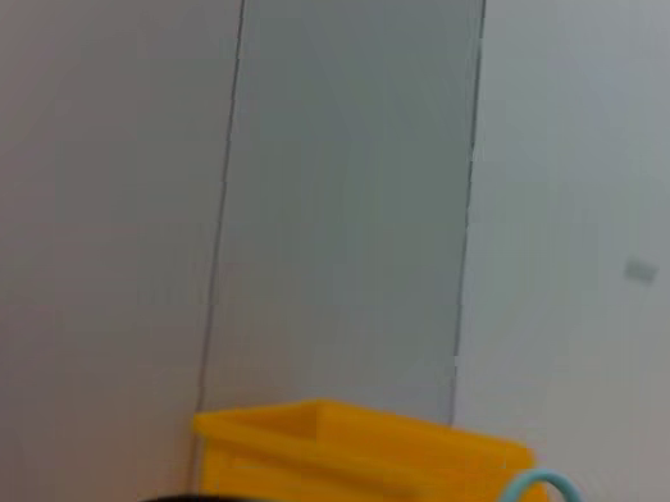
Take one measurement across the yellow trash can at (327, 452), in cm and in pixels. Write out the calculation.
True size ≈ 22.3 cm
Edges: (204, 448), (533, 460)
Size in the image = sqrt((533 - 204)^2 + (460 - 448)^2) = 329 px
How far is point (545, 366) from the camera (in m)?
0.85
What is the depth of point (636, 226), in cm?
82.7
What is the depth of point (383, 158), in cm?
76.8
